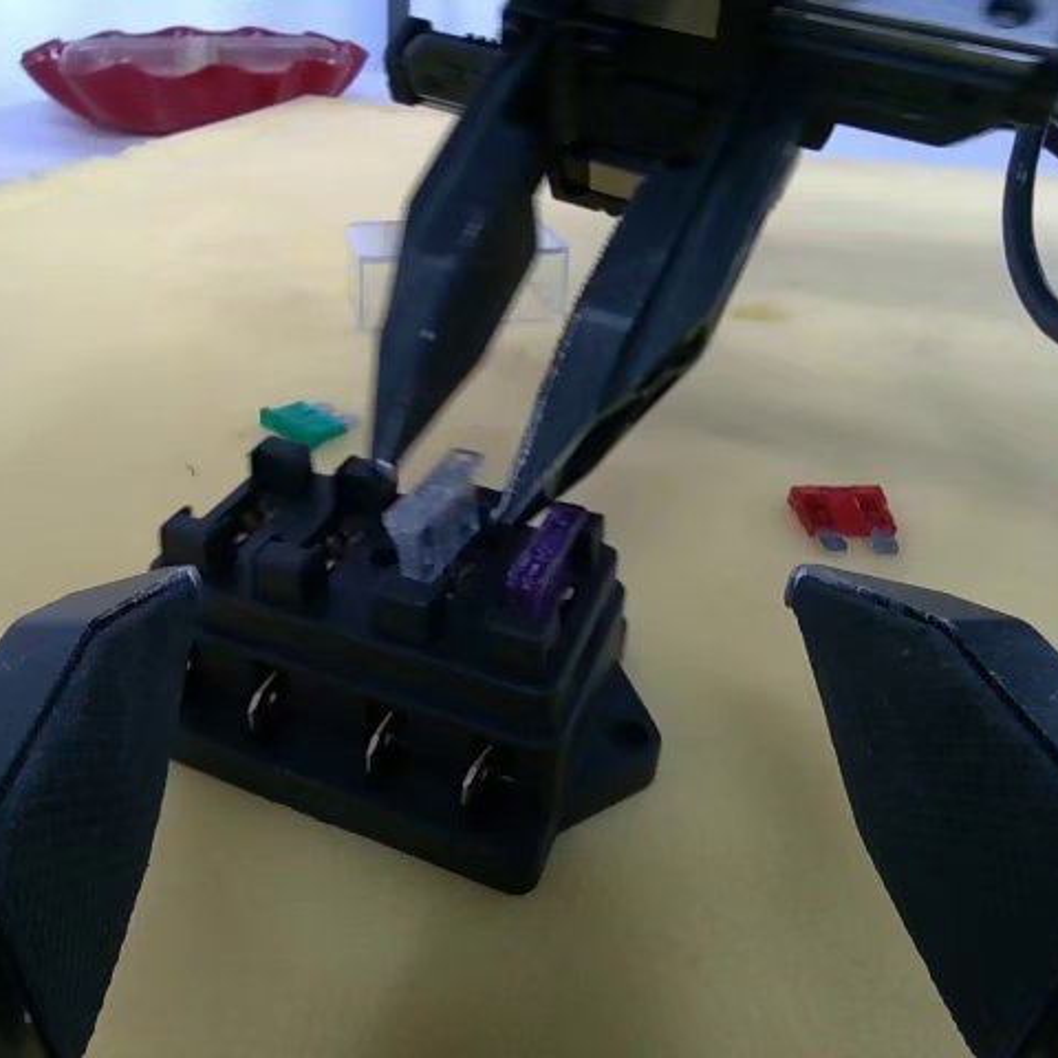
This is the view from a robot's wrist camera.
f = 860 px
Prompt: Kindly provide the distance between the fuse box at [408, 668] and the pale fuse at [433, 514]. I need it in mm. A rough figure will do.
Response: approximately 22mm

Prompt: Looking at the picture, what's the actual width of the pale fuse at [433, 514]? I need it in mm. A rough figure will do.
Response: approximately 11mm

